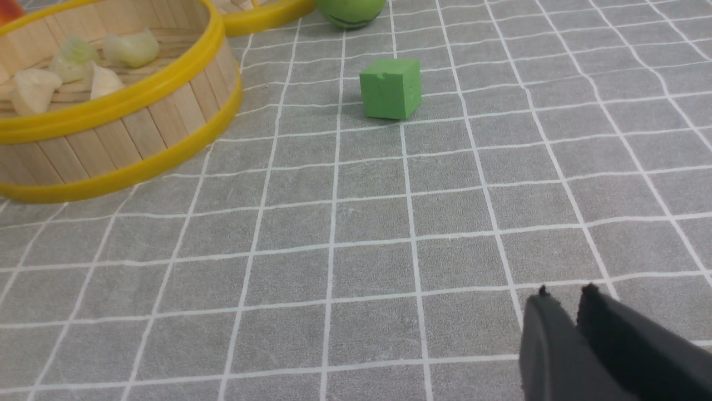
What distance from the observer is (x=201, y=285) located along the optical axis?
0.293m

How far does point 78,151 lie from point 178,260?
109 millimetres

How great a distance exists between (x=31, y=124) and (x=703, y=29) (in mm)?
516

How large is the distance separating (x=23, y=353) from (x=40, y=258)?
7.3 cm

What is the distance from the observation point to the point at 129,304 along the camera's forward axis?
0.952 feet

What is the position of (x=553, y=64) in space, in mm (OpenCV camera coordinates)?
(159, -116, 411)

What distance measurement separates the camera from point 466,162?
13.33 inches

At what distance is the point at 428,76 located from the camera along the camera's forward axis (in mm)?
425

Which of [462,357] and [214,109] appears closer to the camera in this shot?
[462,357]

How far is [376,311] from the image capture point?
0.862ft

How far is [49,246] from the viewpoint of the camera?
1.097 ft

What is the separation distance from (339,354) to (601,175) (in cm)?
19.4

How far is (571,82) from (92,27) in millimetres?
446

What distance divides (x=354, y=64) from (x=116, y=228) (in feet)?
0.798

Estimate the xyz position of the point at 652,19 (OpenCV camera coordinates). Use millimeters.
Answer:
(260, -166, 445)

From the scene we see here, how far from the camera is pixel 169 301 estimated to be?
0.943ft

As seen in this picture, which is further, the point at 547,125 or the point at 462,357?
the point at 547,125

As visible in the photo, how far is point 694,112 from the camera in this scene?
34.3 centimetres

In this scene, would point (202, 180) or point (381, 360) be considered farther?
point (202, 180)

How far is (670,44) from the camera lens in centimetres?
41.1

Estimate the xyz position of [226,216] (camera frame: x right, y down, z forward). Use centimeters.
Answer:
(-8.6, 0.6, 33.3)
